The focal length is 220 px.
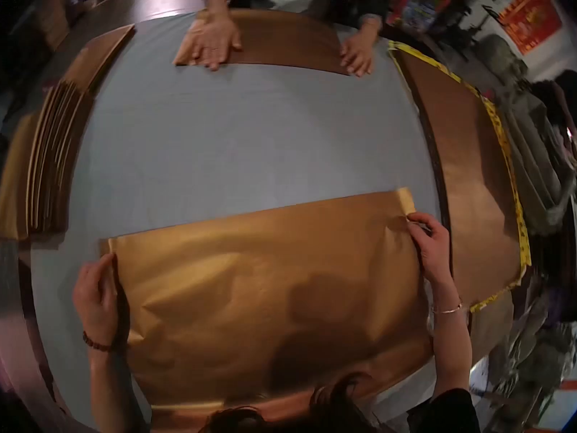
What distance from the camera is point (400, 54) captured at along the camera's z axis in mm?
435

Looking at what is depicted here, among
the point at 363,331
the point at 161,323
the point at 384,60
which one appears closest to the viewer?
the point at 161,323

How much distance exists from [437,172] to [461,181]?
7.6 cm

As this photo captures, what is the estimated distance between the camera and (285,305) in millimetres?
278

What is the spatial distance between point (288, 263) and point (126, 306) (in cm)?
23.7

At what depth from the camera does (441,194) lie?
370mm

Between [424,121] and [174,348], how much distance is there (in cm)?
62.9

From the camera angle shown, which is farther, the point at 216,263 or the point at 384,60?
the point at 384,60

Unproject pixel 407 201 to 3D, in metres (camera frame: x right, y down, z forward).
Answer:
(0.202, -0.025, 0.336)

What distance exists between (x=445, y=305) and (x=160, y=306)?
0.427m

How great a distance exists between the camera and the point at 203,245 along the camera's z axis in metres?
0.269

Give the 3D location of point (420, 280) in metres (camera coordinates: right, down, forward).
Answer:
(0.224, 0.109, 0.317)

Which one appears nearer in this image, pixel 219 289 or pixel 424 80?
pixel 219 289

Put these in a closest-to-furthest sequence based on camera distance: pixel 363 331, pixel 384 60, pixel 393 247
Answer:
pixel 363 331, pixel 393 247, pixel 384 60

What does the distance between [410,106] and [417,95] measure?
0.212 ft

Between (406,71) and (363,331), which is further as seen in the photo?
(406,71)

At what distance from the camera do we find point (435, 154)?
0.382 metres

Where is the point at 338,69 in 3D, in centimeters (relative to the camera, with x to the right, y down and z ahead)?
(10.3, -31.2, 38.5)

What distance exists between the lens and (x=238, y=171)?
304mm

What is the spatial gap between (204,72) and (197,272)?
333mm

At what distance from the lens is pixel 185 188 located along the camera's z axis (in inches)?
11.48

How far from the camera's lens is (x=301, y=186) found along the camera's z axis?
1.042 feet

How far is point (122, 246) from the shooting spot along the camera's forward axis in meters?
0.238
